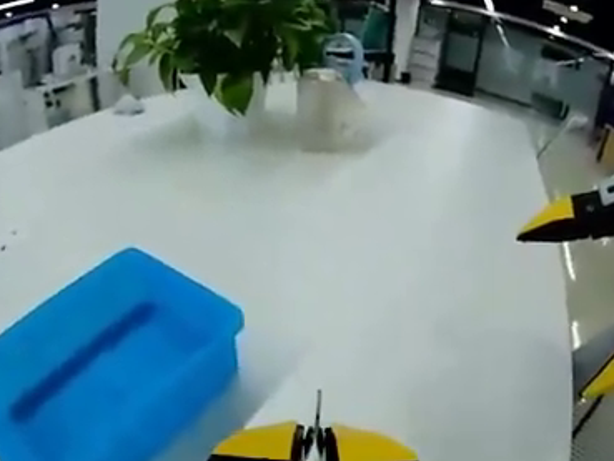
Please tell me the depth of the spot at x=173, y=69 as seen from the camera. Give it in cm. 53.0 cm
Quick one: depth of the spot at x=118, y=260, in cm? 23.7 cm
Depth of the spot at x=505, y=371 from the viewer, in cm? 22.9 cm
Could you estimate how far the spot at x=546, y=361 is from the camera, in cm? 23.5 cm
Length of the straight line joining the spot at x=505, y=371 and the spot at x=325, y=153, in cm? 45.3 cm
